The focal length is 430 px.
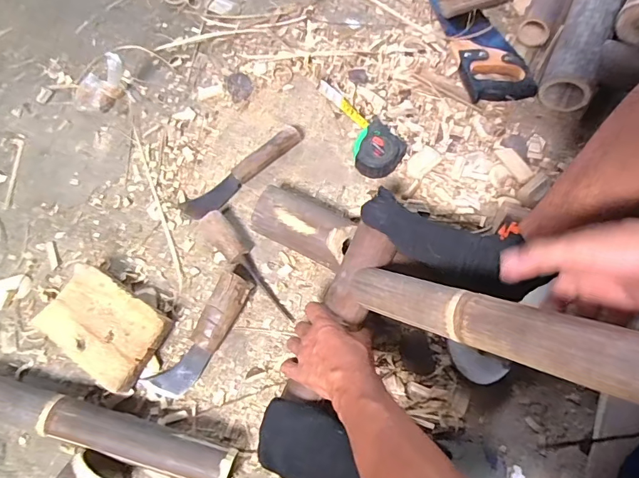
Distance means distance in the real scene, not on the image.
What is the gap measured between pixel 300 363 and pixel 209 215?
0.266 meters

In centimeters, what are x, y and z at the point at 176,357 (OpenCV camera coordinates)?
(-20.5, 17.1, 62.1)

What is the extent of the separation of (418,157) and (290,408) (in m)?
0.445

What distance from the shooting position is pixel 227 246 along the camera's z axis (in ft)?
2.121

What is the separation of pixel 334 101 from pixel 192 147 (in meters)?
0.259

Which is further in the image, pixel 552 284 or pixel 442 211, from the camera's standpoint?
pixel 442 211

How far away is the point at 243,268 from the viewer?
26.02 inches

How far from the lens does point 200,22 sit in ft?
2.713

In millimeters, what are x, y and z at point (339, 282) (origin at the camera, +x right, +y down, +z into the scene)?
(26, 58, 572)

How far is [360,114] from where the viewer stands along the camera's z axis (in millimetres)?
741

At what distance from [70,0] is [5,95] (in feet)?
0.768

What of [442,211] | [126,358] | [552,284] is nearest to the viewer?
[552,284]

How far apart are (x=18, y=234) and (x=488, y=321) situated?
70.0 centimetres

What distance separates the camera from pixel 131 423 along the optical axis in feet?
1.829

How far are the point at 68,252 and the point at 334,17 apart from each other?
63.8 centimetres

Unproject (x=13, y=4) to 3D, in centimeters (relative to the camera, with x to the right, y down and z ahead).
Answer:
(-59.9, -45.9, 84.4)

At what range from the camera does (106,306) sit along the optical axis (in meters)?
0.600

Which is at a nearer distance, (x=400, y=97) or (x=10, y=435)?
(x=10, y=435)

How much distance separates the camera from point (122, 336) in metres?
0.587

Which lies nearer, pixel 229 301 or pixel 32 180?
pixel 229 301

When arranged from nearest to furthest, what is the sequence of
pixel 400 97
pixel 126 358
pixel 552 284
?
pixel 552 284 < pixel 126 358 < pixel 400 97

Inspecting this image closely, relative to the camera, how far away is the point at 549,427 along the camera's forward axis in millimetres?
581

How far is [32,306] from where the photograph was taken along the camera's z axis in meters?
0.642
